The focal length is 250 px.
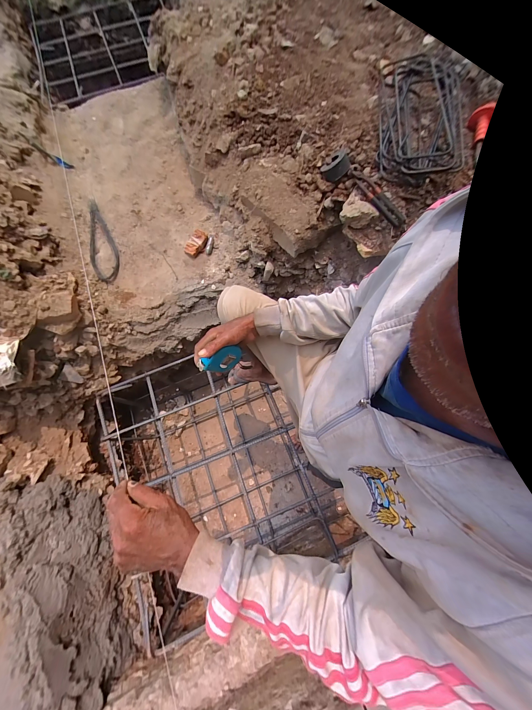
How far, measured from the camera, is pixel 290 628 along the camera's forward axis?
0.282 m

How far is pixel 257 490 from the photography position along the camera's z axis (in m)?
1.340

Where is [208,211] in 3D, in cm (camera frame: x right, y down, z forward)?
(-25.0, -62.8, 108.4)

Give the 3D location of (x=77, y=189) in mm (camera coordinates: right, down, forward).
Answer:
(-869, -762, 1142)

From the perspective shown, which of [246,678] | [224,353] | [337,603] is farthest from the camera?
[246,678]

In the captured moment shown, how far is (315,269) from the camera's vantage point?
1010mm

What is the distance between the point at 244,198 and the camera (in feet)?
3.024

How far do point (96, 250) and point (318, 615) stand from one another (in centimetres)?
128.9

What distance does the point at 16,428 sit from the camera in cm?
90.9

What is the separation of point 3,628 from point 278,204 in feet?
4.872

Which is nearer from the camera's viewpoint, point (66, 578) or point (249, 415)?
point (66, 578)

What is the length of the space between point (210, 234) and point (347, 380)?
3.252ft

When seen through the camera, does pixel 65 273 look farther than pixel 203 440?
No

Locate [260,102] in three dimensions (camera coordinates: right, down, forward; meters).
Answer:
(-0.021, -0.943, 0.925)

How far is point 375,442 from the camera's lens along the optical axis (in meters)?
0.234

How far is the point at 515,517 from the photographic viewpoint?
0.147 metres

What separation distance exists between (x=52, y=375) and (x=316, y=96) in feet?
4.620

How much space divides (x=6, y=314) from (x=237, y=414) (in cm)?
107.0

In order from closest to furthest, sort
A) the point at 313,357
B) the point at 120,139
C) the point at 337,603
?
the point at 337,603
the point at 313,357
the point at 120,139

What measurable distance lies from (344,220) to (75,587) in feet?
4.820

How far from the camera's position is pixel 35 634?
2.240 ft

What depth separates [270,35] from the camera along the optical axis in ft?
3.336

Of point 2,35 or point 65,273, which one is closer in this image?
point 65,273
